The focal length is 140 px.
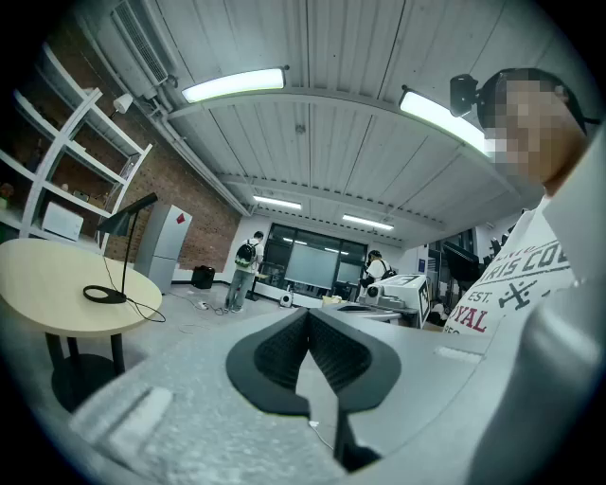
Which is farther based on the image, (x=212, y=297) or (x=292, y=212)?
(x=292, y=212)

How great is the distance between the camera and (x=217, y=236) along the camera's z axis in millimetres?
3755

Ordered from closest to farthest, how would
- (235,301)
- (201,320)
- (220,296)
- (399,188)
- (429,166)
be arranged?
1. (429,166)
2. (201,320)
3. (399,188)
4. (235,301)
5. (220,296)

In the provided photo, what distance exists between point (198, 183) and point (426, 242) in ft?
19.74

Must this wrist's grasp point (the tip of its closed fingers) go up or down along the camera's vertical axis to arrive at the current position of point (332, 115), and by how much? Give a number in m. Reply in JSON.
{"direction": "up", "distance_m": 1.457}

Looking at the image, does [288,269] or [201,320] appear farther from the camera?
[288,269]

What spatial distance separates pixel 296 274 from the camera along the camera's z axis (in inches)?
177.27

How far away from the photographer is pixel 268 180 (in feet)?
9.73

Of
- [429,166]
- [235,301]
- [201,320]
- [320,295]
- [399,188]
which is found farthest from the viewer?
[320,295]

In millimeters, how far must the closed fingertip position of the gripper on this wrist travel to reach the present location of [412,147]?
2115

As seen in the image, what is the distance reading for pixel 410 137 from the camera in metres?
1.20

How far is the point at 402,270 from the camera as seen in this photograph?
403.1 cm

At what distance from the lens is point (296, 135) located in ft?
5.61

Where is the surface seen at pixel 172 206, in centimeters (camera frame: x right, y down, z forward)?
(-196.2, -50.6, 168.1)

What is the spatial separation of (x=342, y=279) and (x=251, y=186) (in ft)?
12.26

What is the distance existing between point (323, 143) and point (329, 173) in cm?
61.6

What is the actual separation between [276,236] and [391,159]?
13.102 feet

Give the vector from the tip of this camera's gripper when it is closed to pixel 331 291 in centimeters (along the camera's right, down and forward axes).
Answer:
(88.4, 157.6, 420.7)

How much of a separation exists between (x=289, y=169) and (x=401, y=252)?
4.24 m

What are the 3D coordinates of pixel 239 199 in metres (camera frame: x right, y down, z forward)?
(-2.069, -1.295, 4.289)

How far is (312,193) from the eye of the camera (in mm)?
2830

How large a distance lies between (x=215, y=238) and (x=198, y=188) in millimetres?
1523

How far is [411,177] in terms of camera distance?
5.727 ft

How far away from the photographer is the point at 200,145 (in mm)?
2147

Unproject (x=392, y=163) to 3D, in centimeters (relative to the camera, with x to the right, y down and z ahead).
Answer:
(122.7, -105.4, 165.6)

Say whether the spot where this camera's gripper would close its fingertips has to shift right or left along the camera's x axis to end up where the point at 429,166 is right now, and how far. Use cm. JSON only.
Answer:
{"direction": "right", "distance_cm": 167.0}

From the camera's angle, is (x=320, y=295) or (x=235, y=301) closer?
(x=235, y=301)
